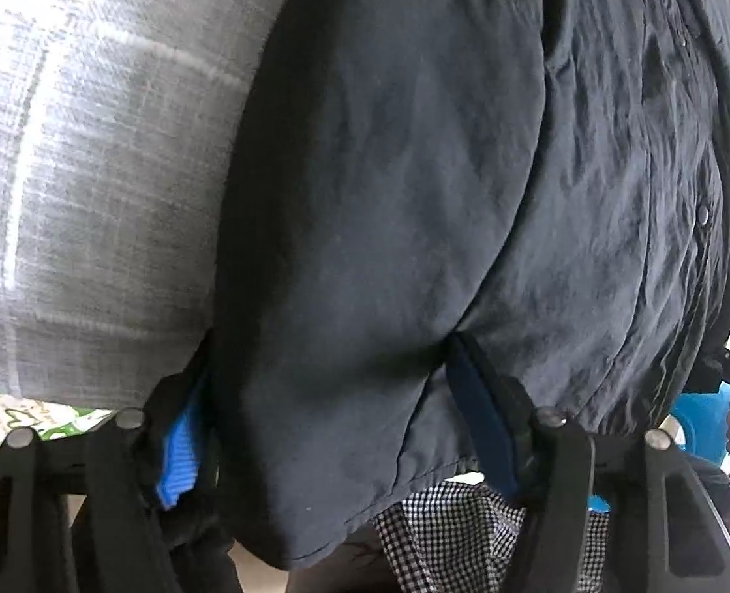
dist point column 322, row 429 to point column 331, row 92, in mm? About 76 millimeters.
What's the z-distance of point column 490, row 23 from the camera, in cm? 8.1 centimeters or so.
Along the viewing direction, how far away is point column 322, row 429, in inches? It's 3.7 inches away.
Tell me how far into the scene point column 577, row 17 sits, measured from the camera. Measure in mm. I'd say 106 millimeters.
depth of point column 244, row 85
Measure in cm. I'd estimate 7.4 centimeters.
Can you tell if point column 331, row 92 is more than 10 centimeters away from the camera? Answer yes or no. No
